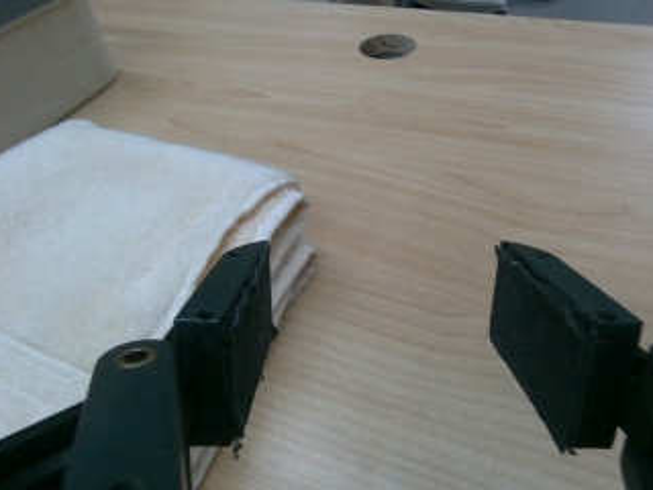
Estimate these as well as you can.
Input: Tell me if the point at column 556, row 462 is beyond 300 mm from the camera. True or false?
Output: False
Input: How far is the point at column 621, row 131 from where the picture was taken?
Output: Its depth is about 26.7 cm.
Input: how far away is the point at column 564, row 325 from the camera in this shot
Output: Roughly 7.1 cm from the viewpoint.
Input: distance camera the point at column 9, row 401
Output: It's 14.6 cm away.
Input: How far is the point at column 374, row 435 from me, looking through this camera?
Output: Roughly 16.3 cm.
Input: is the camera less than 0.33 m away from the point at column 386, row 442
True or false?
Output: True
